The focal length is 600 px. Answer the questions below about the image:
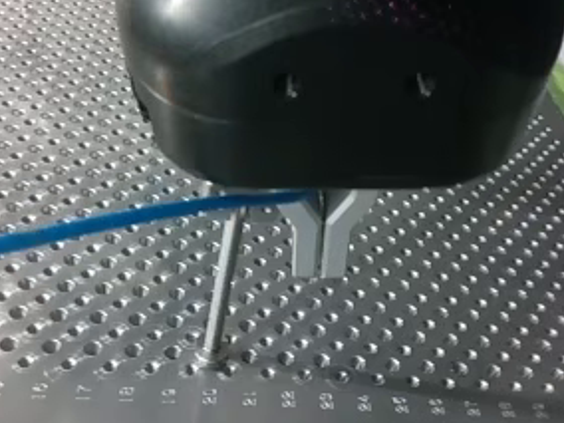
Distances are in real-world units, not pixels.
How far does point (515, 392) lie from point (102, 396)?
22.0 centimetres

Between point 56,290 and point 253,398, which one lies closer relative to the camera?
point 253,398

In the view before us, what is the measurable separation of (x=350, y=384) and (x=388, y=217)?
146mm

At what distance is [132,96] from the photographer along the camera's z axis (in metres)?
0.481

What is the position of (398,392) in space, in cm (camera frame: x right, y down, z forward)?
(6.2, 9.6, 31.8)

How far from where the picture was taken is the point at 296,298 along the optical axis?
13.93 inches

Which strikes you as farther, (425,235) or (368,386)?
(425,235)

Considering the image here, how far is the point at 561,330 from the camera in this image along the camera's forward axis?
375 millimetres

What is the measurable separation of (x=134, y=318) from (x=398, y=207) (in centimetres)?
20.9

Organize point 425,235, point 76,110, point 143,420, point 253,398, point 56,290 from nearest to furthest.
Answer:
point 143,420 → point 253,398 → point 56,290 → point 425,235 → point 76,110

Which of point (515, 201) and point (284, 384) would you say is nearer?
point (284, 384)

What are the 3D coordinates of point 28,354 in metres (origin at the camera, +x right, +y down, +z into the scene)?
(-0.125, 0.071, 0.294)

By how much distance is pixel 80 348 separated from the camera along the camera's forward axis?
0.301 meters

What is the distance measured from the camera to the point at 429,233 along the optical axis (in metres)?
0.424

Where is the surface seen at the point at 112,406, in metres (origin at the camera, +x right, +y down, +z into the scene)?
(-0.080, 0.092, 0.282)

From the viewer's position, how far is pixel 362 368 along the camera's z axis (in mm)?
325

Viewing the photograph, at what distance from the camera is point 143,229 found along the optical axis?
0.373 meters

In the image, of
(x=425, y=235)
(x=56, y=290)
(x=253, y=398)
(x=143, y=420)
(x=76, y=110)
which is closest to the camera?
(x=143, y=420)

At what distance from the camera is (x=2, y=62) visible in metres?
0.483

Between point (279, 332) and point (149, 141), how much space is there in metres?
0.186

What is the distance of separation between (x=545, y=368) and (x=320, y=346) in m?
0.133

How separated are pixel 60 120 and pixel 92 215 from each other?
106 mm

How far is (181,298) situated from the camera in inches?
13.30
